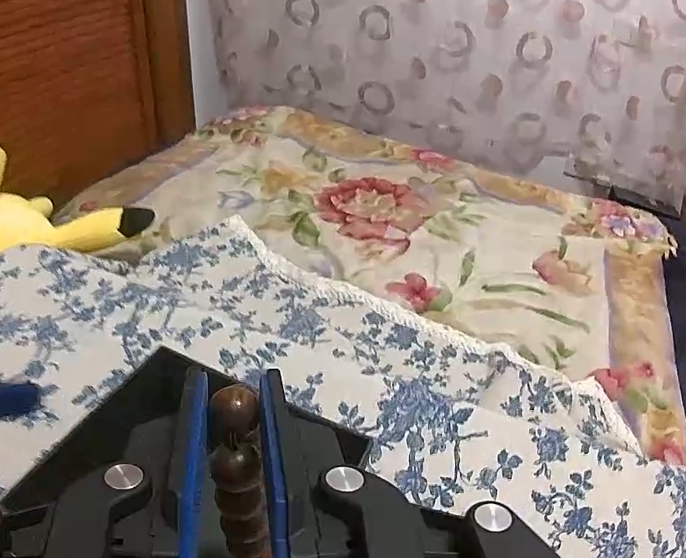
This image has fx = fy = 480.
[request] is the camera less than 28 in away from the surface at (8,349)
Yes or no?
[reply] yes
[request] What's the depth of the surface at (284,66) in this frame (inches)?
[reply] 78.5 in
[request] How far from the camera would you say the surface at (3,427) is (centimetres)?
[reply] 24.7 cm
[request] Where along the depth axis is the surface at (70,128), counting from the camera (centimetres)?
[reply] 95.4 cm
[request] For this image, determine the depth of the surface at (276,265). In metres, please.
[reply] 0.831 m
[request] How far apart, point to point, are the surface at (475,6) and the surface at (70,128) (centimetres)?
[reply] 150.5 cm
